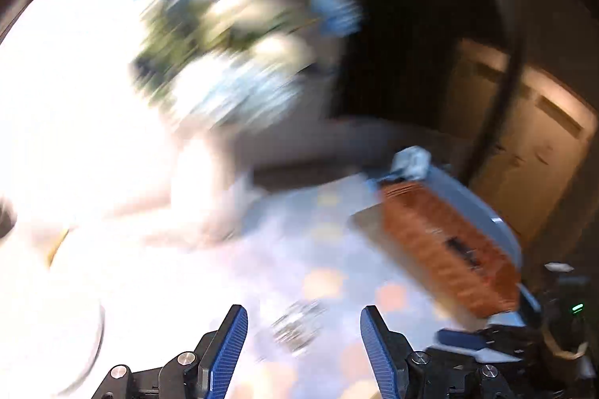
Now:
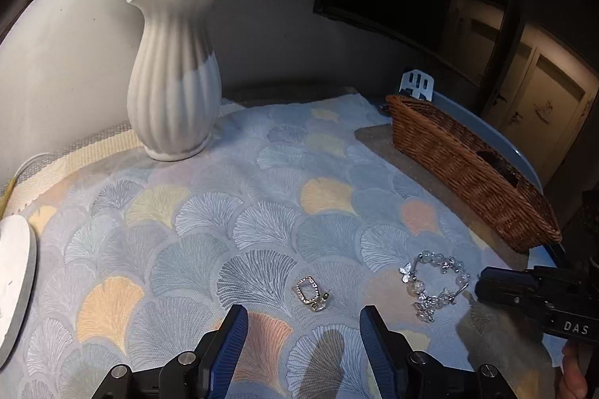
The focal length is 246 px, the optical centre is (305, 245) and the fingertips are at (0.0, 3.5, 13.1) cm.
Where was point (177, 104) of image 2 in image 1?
[211, 206]
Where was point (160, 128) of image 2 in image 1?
[198, 225]
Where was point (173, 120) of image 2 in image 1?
[207, 217]
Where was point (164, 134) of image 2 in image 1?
[200, 229]
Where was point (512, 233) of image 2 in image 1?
[473, 304]
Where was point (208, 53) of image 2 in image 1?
[237, 166]
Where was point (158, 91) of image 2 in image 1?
[196, 194]
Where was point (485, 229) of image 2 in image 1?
[450, 301]
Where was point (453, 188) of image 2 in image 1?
[428, 267]
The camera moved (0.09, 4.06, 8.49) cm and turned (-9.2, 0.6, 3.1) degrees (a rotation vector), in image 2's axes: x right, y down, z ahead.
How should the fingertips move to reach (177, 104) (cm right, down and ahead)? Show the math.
Same point in image 1: (211, 206)
Lens distortion: too large to triangulate
Depth ~ 15.4 cm
Right of the camera ~ -10.3 cm
Down from the camera ~ -11.4 cm
From the fingertips = (right, down, depth) - fingertips = (-10.3, -11.4, 15.4) - (0.0, 3.5, 13.1) = (-10.3, -14.9, 2.3) cm
If I closed now, would that point be between the fingertips? no
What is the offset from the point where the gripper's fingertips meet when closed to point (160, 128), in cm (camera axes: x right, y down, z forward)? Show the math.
Same point in image 1: (198, 225)
Lens distortion: too large to triangulate
Depth ~ 16.5 cm
Right of the camera ~ -12.4 cm
Down from the camera ~ -10.0 cm
From the fingertips = (right, down, depth) - fingertips = (-12.4, -10.0, 16.5) - (0.0, 3.5, 13.1) = (-12.4, -13.5, 3.4) cm
If I closed now, would that point be between the fingertips? no
